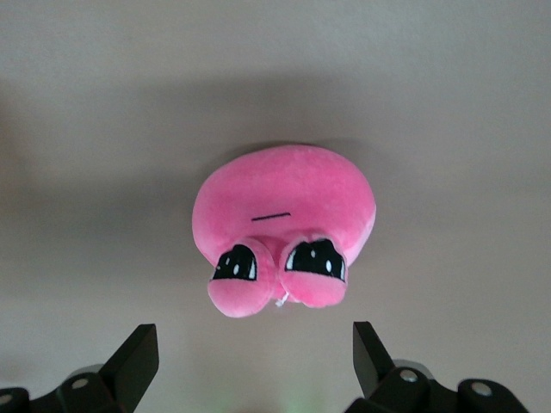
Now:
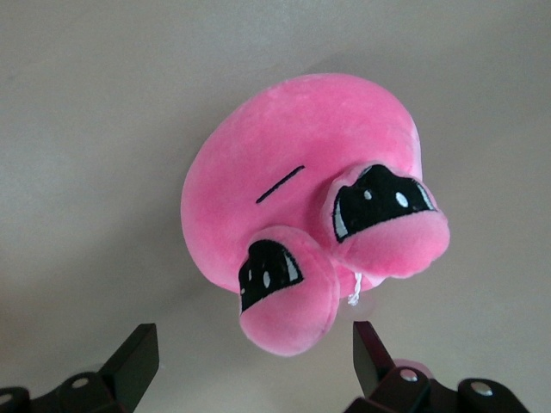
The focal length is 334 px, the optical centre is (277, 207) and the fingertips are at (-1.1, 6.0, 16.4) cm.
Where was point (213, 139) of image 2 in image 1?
[244, 161]
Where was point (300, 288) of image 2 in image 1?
[252, 284]
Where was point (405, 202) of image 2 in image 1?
[329, 268]
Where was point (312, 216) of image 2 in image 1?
[280, 246]
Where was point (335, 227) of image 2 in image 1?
[287, 261]
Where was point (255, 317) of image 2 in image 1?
[219, 286]
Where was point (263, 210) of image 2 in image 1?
[253, 226]
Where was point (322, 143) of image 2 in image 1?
[308, 205]
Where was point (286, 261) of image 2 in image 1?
[251, 265]
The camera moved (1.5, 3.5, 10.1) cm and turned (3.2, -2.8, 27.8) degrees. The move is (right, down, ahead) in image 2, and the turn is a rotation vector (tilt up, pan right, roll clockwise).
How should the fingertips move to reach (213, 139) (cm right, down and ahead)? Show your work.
In image 1: (244, 161)
Lens distortion: small
Without the rotation = (244, 161) rotated by (-3.2, 2.8, -27.8) degrees = (247, 196)
Shift in y = 196 - 139 = 57 px
Pixels from centre = 196 - 207 = -11 px
Depth = (focal length * move down - pixels from centre * move ahead) / shift = (334 * 3.5 - (-11) * 10.1) / 57 = (1169 - (-111.1)) / 57 = 1280.1 / 57 = 22.5 cm
Right of the camera = (x - centre x) * depth / focal length = (213 - 277) * 22.5 / 334 = -4.3 cm
Down from the camera = (y - centre y) * depth / focal length = (139 - 207) * 22.5 / 334 = -4.6 cm
Offset = (right, down, depth) - fingertips = (-4.3, -4.6, 22.5) - (-1.1, 6.0, 16.4) = (-3.2, -10.6, 6.1) cm
Between the fingers? no
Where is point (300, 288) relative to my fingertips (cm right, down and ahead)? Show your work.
In image 1: (252, 284)
Lens distortion: small
Without the rotation = (252, 284) rotated by (-3.2, 2.8, -27.8) degrees = (311, 302)
Shift in y = 302 - 288 = 14 px
Pixels from centre = 302 - 207 = 95 px
Depth = (focal length * move down - pixels from centre * move ahead) / shift = (334 * 3.5 - 95 * 10.1) / 14 = (1169 - 959.5) / 14 = 209.5 / 14 = 15.0 cm
Right of the camera = (x - centre x) * depth / focal length = (300 - 277) * 15.0 / 334 = 1.0 cm
Down from the camera = (y - centre y) * depth / focal length = (288 - 207) * 15.0 / 334 = 3.6 cm
Offset = (right, down, depth) - fingertips = (1.0, 3.6, 15.0) - (-1.1, 6.0, 16.4) = (2.1, -2.4, -1.4) cm
Between the fingers? no
